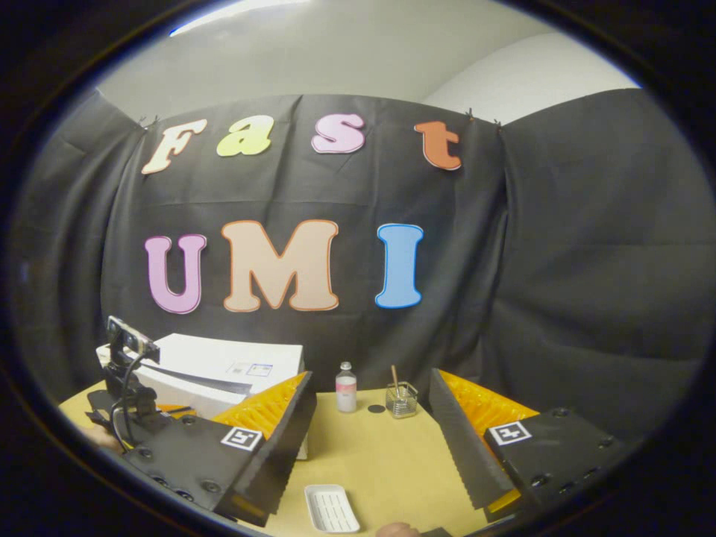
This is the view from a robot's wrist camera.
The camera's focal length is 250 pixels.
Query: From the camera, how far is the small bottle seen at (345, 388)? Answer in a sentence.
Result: Relative to the camera, the small bottle seen at (345, 388) sits at a depth of 600 mm.
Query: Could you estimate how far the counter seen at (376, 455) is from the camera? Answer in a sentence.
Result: From where the picture was taken, the counter seen at (376, 455) is about 404 mm away.
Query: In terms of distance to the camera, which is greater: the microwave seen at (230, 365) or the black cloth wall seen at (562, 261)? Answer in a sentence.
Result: Between the microwave seen at (230, 365) and the black cloth wall seen at (562, 261), the more distant from the lens is the black cloth wall.
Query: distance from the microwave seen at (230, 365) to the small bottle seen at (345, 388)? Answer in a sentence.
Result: Taking depth into account, the microwave seen at (230, 365) and the small bottle seen at (345, 388) are 336 mm apart.
